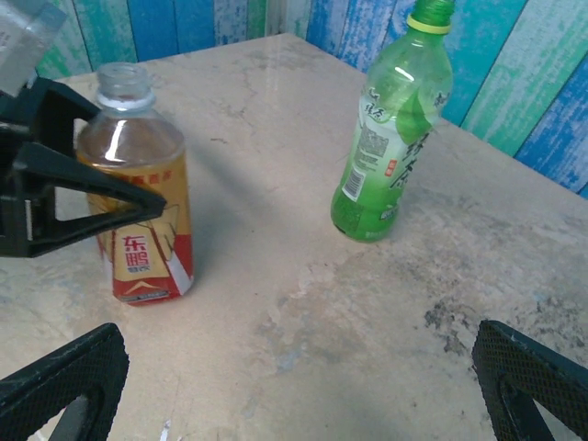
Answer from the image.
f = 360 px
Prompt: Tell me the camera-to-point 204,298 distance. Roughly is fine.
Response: 31cm

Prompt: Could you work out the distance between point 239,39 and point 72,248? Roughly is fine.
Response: 61cm

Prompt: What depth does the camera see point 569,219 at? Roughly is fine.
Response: 44cm

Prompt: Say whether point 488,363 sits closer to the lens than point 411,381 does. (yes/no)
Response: yes

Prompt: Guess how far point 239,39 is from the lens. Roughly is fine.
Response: 77cm

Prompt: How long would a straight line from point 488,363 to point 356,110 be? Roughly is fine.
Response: 52cm

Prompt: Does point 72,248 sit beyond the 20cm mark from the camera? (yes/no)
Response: yes

